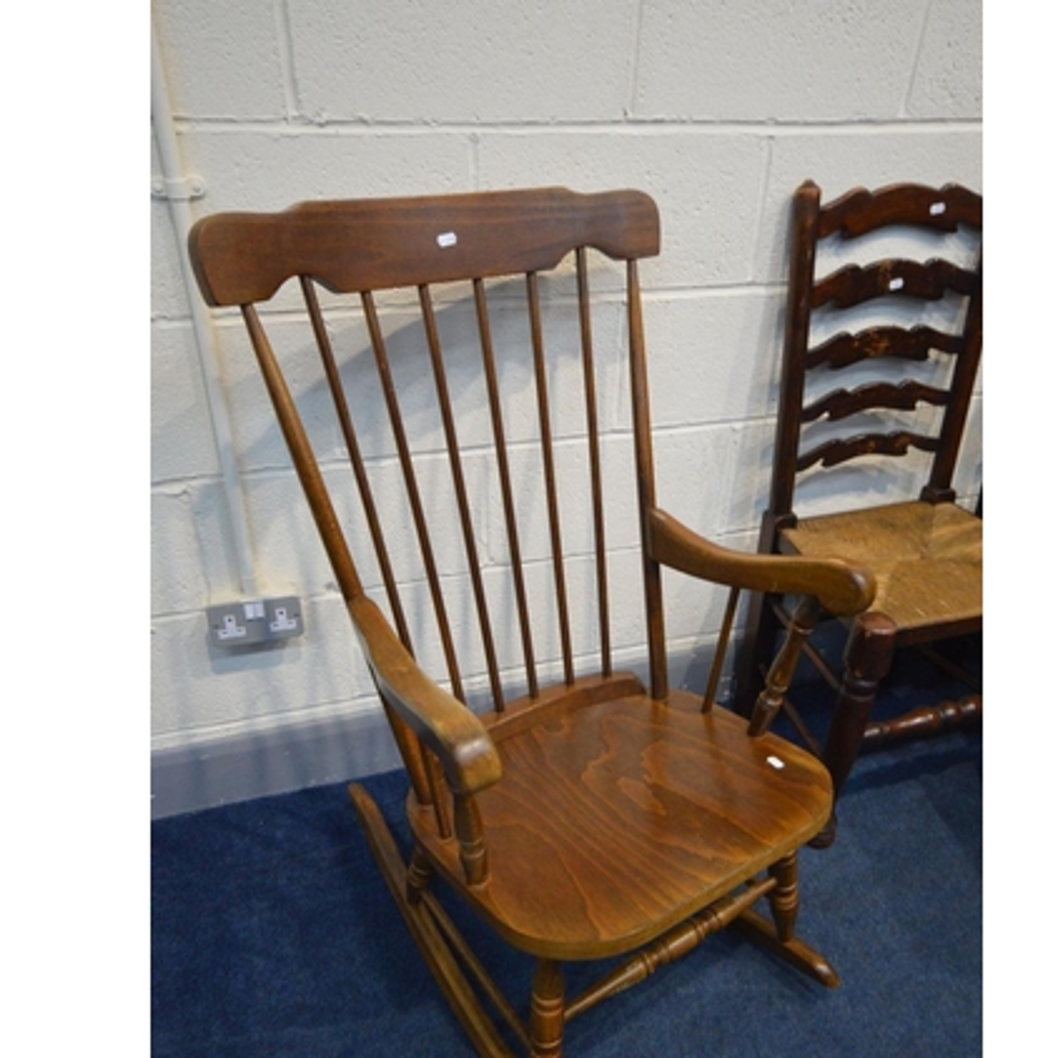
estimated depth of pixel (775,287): 1.50 meters
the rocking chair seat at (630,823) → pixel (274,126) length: 0.92 meters
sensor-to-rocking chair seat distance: 1.18 meters
